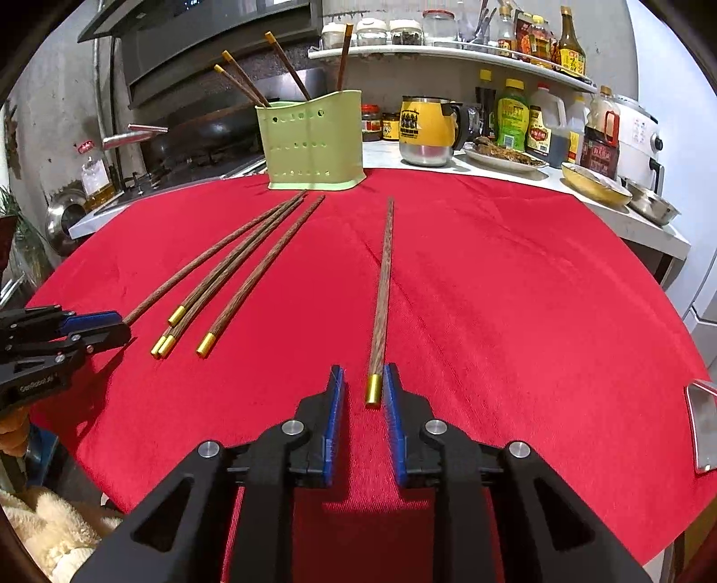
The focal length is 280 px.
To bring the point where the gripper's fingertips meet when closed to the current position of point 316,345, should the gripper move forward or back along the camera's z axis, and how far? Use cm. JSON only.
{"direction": "forward", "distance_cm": 2.2}

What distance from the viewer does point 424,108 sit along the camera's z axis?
36.4cm

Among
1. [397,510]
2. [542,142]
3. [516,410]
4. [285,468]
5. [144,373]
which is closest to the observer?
[285,468]

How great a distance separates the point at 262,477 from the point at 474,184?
0.413 meters

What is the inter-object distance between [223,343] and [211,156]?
0.700 metres

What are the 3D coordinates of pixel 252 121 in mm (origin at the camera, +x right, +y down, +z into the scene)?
(-276, -470, 549)

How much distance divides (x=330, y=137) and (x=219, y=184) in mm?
272

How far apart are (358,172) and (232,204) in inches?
7.24

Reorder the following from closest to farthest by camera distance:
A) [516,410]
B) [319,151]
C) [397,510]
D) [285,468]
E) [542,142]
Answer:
[285,468], [397,510], [516,410], [319,151], [542,142]

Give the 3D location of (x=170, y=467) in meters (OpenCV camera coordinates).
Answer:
(-0.094, 0.078, 0.094)

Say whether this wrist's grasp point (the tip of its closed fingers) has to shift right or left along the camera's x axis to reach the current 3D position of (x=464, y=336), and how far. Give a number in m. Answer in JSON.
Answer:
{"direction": "right", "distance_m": 0.058}

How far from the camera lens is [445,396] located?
0.124m

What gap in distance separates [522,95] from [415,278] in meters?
0.765

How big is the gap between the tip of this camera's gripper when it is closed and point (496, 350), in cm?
7.6

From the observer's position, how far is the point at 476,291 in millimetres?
179

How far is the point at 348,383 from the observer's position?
133mm

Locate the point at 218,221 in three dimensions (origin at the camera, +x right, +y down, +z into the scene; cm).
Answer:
(-17.6, -10.5, 29.9)

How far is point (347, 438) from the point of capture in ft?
0.364

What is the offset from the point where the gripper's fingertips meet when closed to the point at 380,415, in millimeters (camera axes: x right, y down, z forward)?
(8, 13, -10)

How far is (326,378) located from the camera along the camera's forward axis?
0.135m

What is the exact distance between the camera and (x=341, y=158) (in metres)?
0.318

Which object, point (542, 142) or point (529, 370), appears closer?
point (529, 370)

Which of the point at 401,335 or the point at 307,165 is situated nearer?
the point at 401,335

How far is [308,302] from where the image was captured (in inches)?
7.01

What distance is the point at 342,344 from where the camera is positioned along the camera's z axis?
151mm

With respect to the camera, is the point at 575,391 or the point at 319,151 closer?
the point at 575,391

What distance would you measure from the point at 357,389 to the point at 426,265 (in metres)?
0.115
